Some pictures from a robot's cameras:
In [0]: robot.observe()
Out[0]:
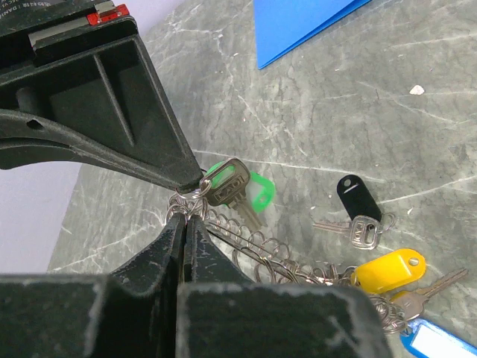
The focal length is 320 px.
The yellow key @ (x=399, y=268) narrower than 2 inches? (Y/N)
Y.
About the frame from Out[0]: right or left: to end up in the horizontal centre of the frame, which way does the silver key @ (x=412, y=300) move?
Left.
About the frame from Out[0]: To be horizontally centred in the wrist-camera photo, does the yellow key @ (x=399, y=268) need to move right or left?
Left.
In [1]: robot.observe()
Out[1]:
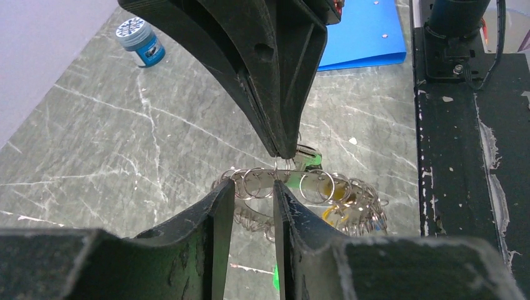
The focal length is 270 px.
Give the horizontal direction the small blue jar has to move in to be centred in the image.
Right.
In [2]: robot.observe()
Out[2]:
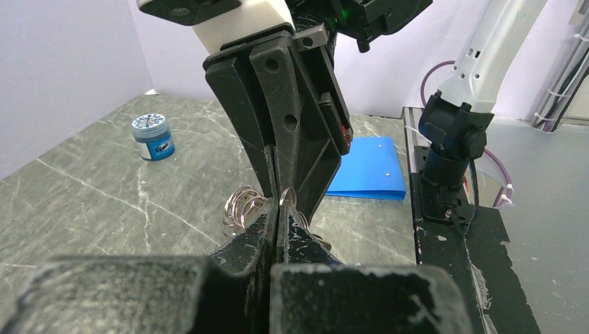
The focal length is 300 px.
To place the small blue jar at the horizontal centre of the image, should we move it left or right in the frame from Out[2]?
Right.
